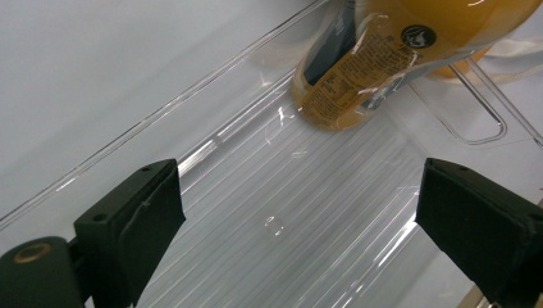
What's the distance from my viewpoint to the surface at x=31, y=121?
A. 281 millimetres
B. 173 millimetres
B. 173 millimetres
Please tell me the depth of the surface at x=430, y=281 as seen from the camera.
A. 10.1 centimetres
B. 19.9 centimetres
B. 19.9 centimetres
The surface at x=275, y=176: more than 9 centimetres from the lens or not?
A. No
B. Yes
B. Yes
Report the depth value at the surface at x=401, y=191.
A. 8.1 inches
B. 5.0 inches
A. 8.1 inches
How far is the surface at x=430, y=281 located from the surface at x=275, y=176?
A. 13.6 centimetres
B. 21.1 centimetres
A. 13.6 centimetres
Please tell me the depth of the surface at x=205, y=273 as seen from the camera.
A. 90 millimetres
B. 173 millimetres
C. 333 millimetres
B. 173 millimetres
